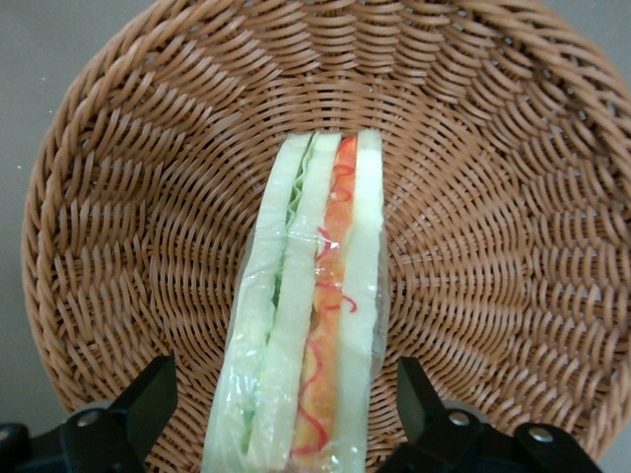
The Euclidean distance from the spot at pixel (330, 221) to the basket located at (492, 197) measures 4.0 inches.
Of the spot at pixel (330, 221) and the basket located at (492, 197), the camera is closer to the spot at pixel (330, 221).
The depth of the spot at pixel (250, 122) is 7.8 inches.
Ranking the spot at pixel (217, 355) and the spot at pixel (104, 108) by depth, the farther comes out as the spot at pixel (217, 355).
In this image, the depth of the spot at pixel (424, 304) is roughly 8.5 inches.
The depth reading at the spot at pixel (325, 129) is 7.9 inches.
